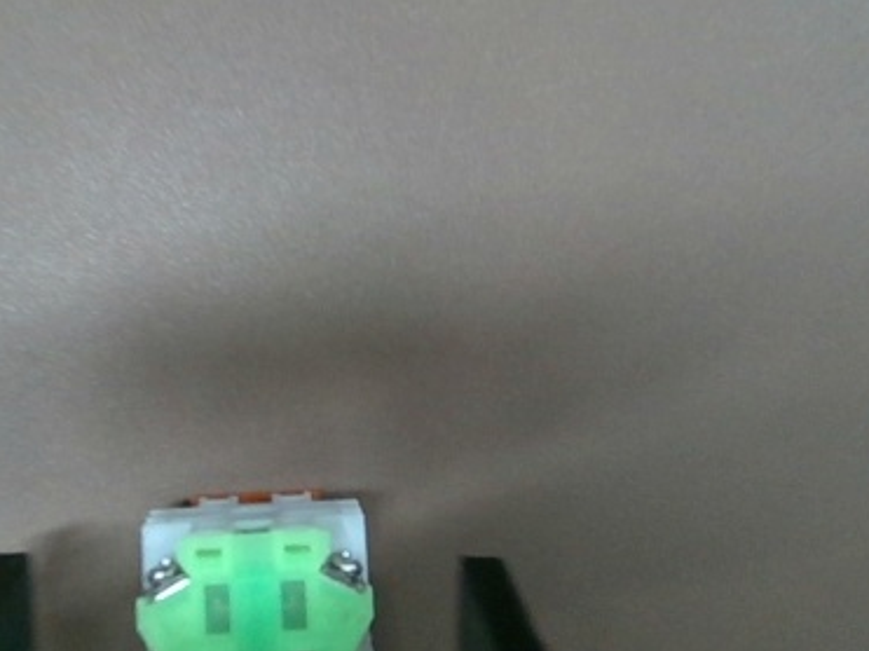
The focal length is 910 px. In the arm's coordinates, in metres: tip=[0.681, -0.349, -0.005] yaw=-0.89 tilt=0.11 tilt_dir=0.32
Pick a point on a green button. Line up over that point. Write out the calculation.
Green button: at (254, 626)
Spot straight below the gripper: (245, 592)
Gap right in the picture ≈ 0.002 m
Gap up in the picture ≈ 0.002 m
Picture right, in the arm's axes = (cos(yaw), sin(yaw)) = (cos(-0.89), sin(-0.89)) = (0.629, -0.777)
Picture up, in the arm's axes = (-sin(yaw), cos(yaw)) = (0.777, 0.629)
Move = gap right × picture right + gap up × picture up = 0.002 × (0.629, -0.777) + 0.002 × (0.777, 0.629) = (0.003, 0.000) m
Goal = tip + move = (0.681, -0.349) + (0.003, 0.000) = (0.684, -0.349) m
Length of the move = √(0.003² + 0.000²) = 0.003 m
Lined up already (within 0.02 m)? 0.003 < 0.02, so yes
